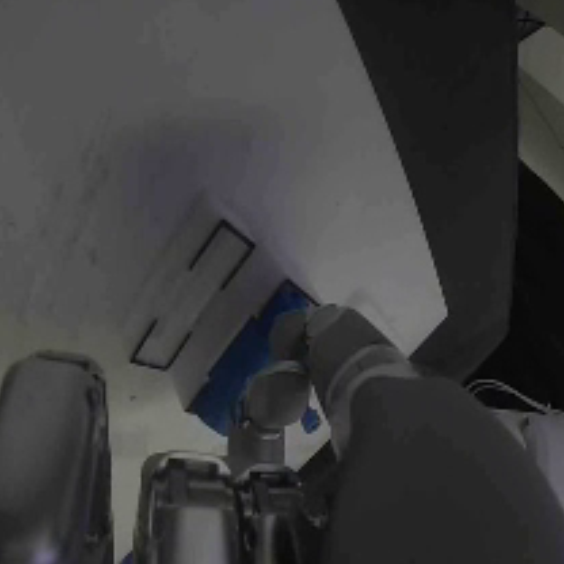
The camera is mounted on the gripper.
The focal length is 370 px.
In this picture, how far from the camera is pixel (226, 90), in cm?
11.0

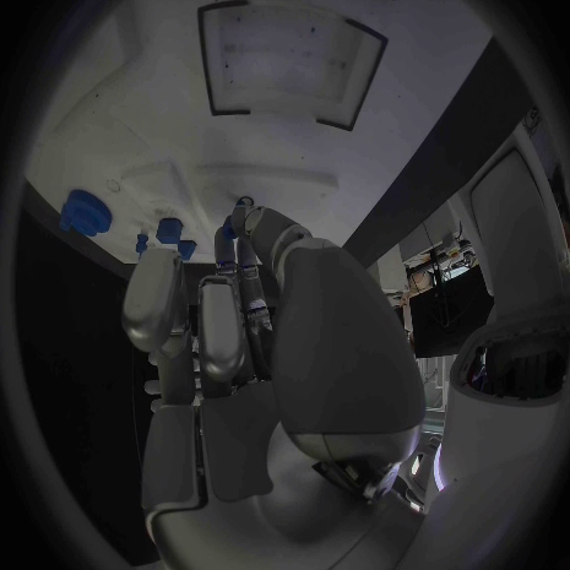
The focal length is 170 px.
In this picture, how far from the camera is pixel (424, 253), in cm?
74.3

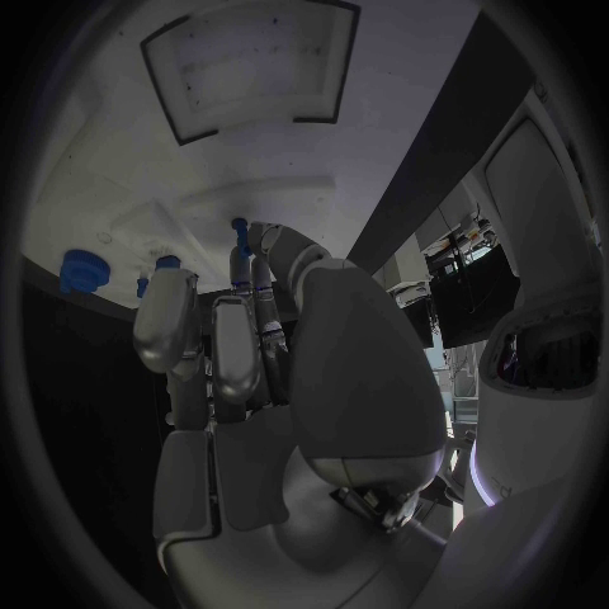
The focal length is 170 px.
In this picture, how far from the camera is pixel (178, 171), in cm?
7.4

